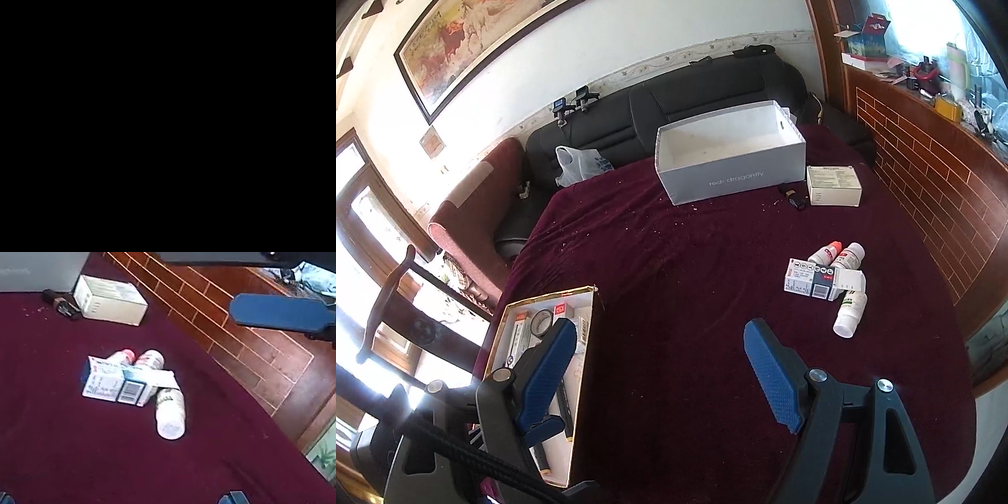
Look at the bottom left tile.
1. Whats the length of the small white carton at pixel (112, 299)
roughly 121 mm
